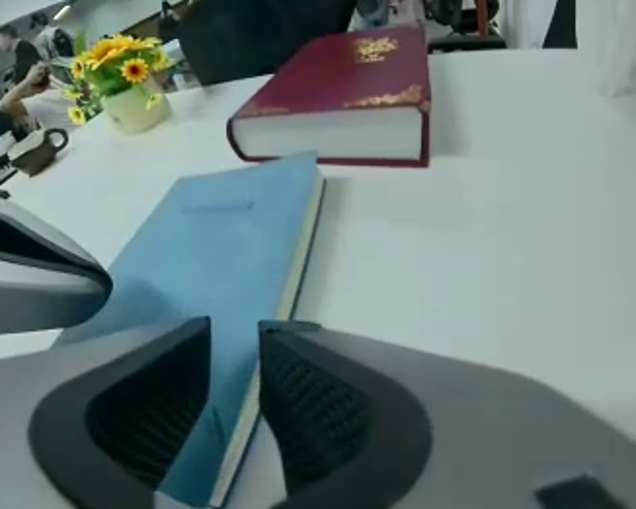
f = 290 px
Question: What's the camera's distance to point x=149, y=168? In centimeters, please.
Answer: Around 30.3 cm.

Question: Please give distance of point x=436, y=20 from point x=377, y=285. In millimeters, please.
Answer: About 2554 mm.

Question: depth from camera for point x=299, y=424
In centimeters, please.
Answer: It's roughly 10.1 cm from the lens.

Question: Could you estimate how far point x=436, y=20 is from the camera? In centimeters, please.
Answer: Its depth is about 180.6 cm.

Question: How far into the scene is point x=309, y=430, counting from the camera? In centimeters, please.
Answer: Its depth is about 9.6 cm.

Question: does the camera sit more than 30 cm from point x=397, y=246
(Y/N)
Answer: N.

